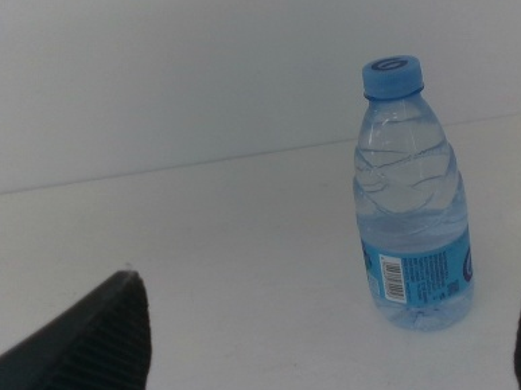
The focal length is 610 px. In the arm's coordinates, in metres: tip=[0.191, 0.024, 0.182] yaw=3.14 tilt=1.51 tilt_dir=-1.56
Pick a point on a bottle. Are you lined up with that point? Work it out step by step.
Bottle: pixel (412, 198)
Spot straight below the gripper: below the picture
Offset right in the picture: about 0.039 m
Offset up in the picture: about 0.198 m
Picture right, in the arm's axes = (cos(yaw), sin(yaw)) = (cos(3.14), sin(3.14)) = (-1.000, 0.002)
Picture up, in the arm's axes = (-sin(yaw), cos(yaw)) = (-0.002, -1.000)
Move = offset right * picture right + offset up * picture up = 0.039 * (-1.000, 0.002) + 0.198 * (-0.002, -1.000) = (-0.039, -0.198) m
Goal = tip + move = (0.191, 0.024) + (-0.039, -0.198) = (0.152, -0.174) m
Length of the move = sqrt((-0.039)^2 + (-0.198)^2) = 0.202 m
Lined up (within 0.02 m)? 0.202 >= 0.02, so no
